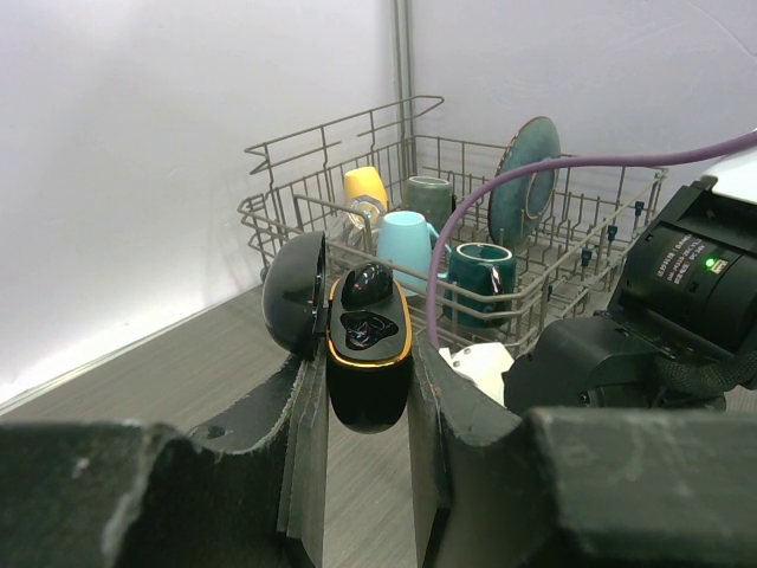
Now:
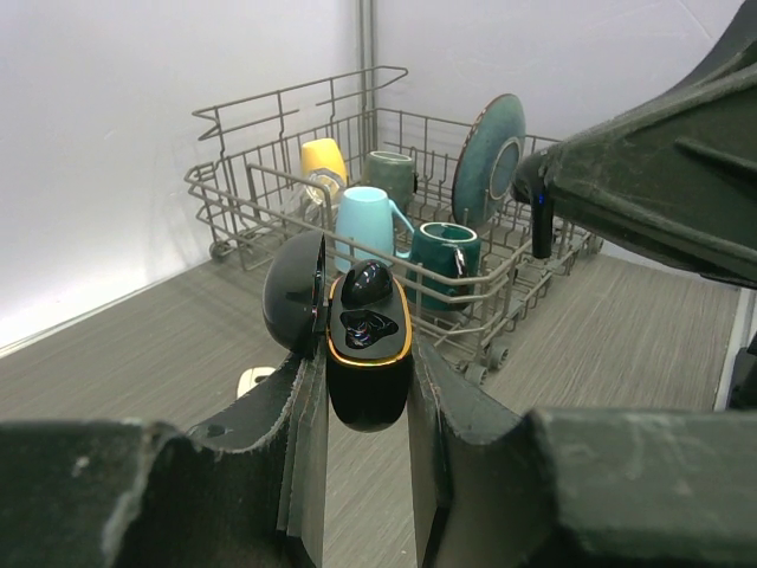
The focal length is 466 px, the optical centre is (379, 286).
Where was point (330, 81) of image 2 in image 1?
[370, 112]
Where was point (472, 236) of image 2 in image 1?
[507, 255]
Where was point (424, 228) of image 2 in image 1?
[460, 249]
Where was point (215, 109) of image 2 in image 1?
[265, 145]
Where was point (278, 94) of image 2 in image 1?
[321, 128]
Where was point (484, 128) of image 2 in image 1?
[517, 150]
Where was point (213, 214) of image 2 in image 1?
[263, 241]
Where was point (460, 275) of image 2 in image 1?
[496, 292]
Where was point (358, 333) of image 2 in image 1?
moved
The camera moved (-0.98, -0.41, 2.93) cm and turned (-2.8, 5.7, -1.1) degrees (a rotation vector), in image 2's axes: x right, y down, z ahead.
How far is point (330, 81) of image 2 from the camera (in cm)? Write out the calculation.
In image 1: (370, 112)
Lens distortion: small
Corrected for the turn = (370, 112) rotated by (2.8, -5.7, 1.1) degrees = (326, 84)
Disparity in x = 326 - 330 = -4 px, too small to triangulate
Estimated depth ≈ 86.9 cm
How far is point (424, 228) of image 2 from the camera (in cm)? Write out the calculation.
In image 1: (460, 249)
Lens distortion: small
Corrected for the turn = (460, 249) rotated by (2.8, -5.7, 1.1) degrees = (414, 228)
Disparity in x = 414 - 424 = -10 px
Pixels from centre = 414 - 379 = 35 px
Depth = (focal length × move right - pixels from centre × move ahead) / disparity = (466 × (-0.98) - 35 × 2.93) / (-10) = (-456.68 - 102.55) / (-10) = -559.23 / (-10) = 55.9 cm
